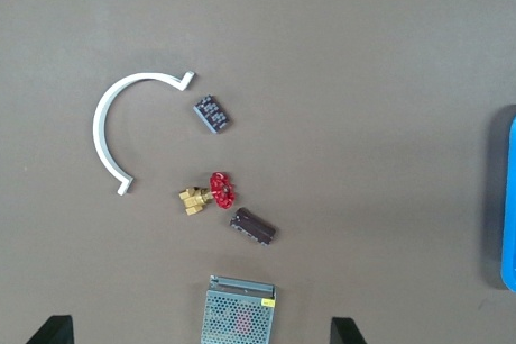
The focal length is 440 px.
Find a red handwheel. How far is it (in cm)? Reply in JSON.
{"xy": [223, 193], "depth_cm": 59.0}
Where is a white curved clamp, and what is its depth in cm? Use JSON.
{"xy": [99, 118], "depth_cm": 61.2}
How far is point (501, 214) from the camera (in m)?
0.61
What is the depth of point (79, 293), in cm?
68.0
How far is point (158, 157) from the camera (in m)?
0.63
